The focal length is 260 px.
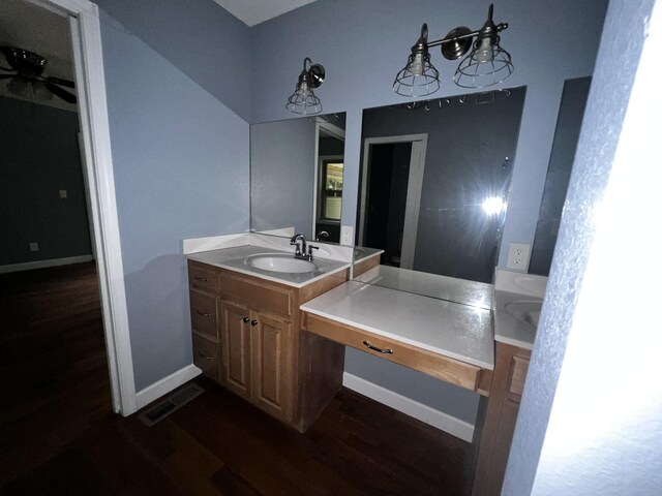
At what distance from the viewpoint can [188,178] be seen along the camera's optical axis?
5.38ft

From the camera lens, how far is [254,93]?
1.93 meters

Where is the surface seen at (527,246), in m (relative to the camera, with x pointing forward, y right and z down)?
(1.20, 0.91, -0.01)

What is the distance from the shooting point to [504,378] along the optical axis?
87cm

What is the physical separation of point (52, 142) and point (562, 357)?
575 cm

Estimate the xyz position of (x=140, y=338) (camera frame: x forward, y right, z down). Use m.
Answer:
(1.51, -1.12, 0.53)

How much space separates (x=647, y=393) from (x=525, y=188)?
1141 mm

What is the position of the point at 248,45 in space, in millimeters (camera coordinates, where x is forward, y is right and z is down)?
(1878, -597, -1468)

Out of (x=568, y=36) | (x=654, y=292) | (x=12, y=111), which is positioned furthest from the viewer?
(x=12, y=111)

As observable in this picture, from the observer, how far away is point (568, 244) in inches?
14.6

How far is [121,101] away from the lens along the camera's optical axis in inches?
50.9

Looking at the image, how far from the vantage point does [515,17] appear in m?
1.11

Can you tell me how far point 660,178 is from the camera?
0.25m

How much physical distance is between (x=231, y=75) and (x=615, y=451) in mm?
2306

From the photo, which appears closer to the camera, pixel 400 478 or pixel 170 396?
pixel 400 478

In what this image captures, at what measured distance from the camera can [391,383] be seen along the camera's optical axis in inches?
63.4

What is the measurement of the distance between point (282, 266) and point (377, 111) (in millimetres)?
1136

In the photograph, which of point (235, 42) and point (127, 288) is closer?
point (127, 288)

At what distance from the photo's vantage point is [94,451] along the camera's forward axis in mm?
1278

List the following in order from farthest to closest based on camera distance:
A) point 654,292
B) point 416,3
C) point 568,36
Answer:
point 416,3 > point 568,36 > point 654,292

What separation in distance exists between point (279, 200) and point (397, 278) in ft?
3.50

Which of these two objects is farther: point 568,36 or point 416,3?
point 416,3

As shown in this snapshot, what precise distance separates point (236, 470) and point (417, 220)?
5.09 feet
